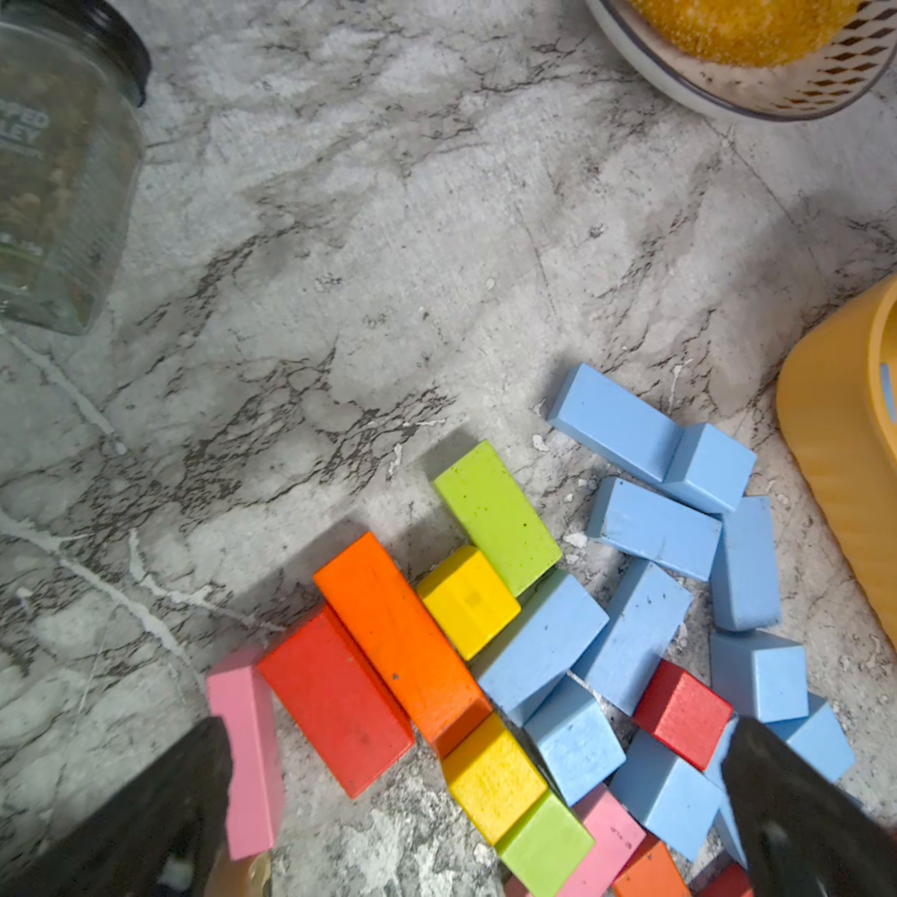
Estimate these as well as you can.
Moving the yellow cube at [470, 602] toward the spice jar: is that a move to the left or to the right in this view?

left

With the green bar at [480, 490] as the reference, is the spice jar to its left or right in the image?

left

To get to the yellow cube at [470, 602], does the spice jar need to travel up or down in the frame?

down

Looking at the frame, which way is the green bar from the spice jar, up or down?

down

